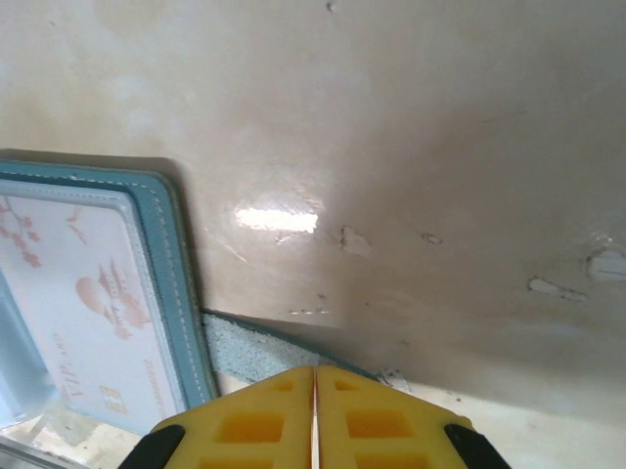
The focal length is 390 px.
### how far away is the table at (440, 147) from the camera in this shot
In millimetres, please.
70

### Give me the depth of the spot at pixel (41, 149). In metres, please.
0.102

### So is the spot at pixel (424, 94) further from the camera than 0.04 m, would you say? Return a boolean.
true

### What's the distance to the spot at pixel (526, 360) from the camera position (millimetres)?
83

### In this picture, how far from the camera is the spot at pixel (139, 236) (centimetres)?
9.5

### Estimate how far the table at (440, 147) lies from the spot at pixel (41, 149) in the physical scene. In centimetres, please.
10.2

